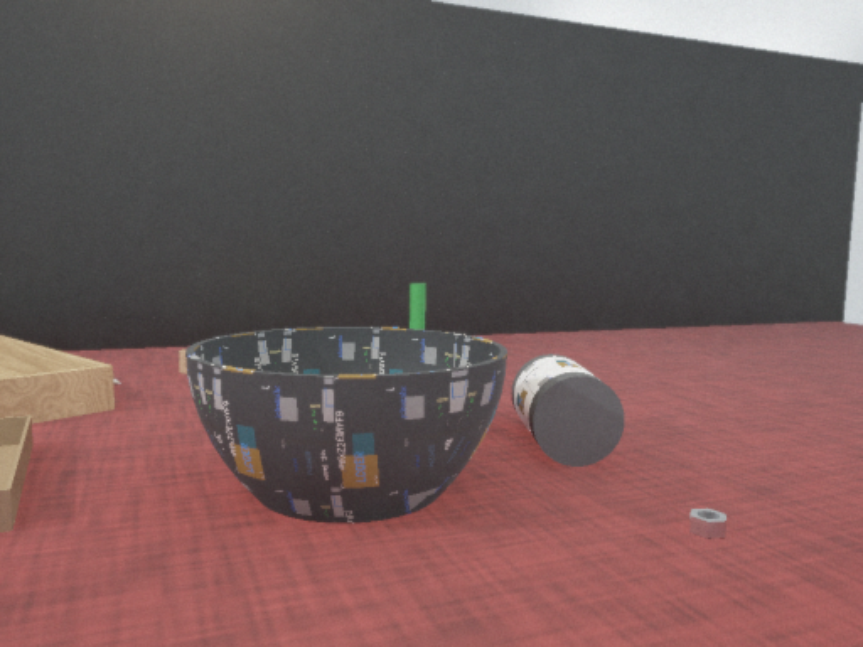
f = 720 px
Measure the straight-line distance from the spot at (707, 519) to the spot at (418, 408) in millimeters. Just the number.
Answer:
149
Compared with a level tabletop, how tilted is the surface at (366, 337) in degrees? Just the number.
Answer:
86
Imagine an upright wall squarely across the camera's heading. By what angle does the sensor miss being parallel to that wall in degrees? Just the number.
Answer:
7
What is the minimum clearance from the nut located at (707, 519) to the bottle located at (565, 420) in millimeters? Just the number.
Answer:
92
